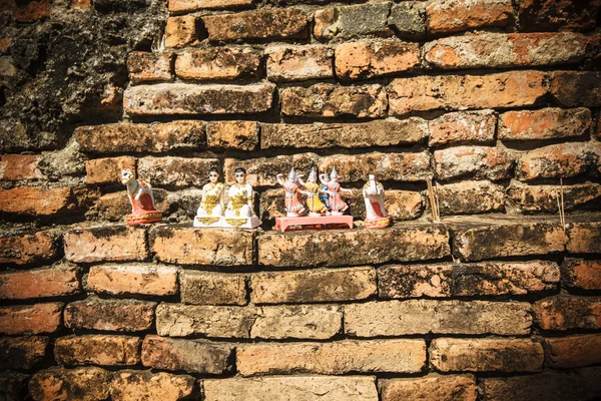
Less than 110 cm between the lens and the pink platform near <313, 222>?
yep

Depth of the praying figurine near <240, 204> from the viewer in cm? No need to be exact. Digits only.
82

Between the spot at pixel <280, 124> and the figurine with red base near <139, 201>, how far is it in cm? No need to be exact. Digits only.
25

how far is the praying figurine near <240, 204> from the weathered brick near <355, 240> in real life
Use cm. No need to be exact. Digits only.
19

